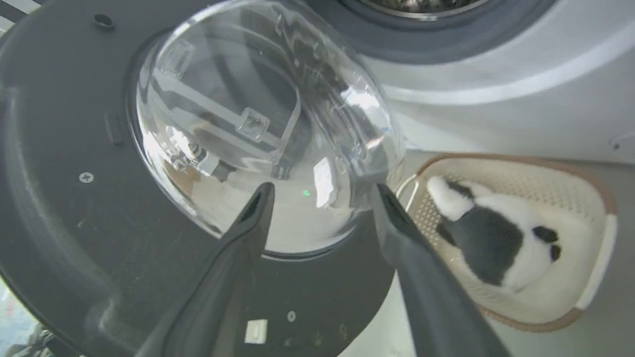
Q: Depth of point <415, 206> from the viewer? In cm, please. Digits only.
A: 48.1
Q: Please compute the straight-line distance between point <442, 170> and point <422, 197>. In cm, please. Digits only.
A: 6.5
Q: What's the range from the camera to point <422, 197>? In cm, please. Digits only.
A: 48.3
